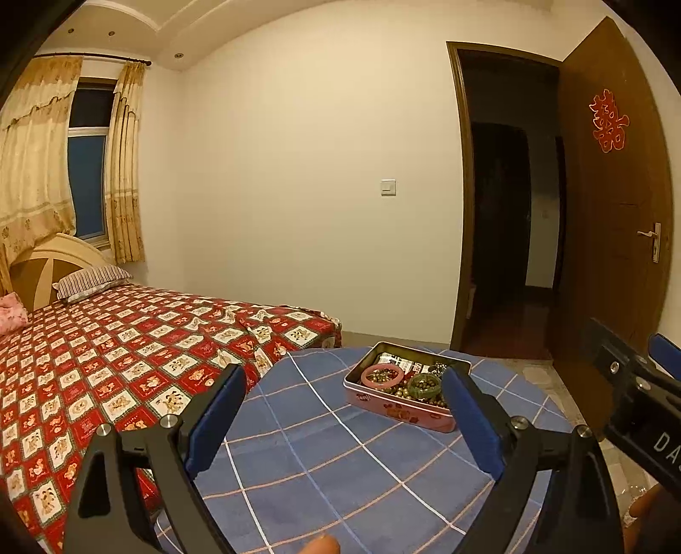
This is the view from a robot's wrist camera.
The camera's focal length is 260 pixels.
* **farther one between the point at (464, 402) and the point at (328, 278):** The point at (328, 278).
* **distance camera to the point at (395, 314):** 1.6 m.
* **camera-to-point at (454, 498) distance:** 0.2 m.
